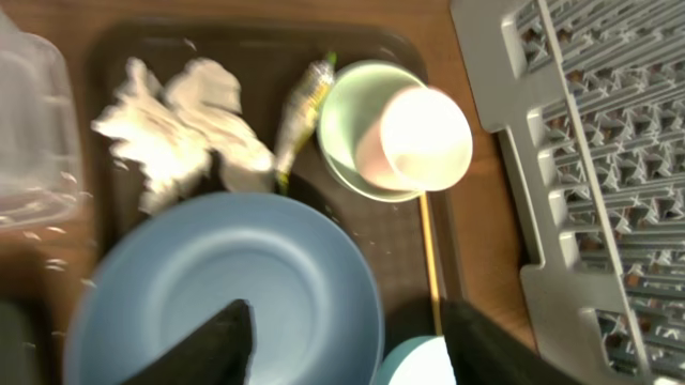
Query: From the camera's perspective, should a hand pushing the cup sideways away from the gripper start on its right or left side?
Result: left
Query: Swiping the cup toward the gripper: left or right, from the camera's view?
Result: left
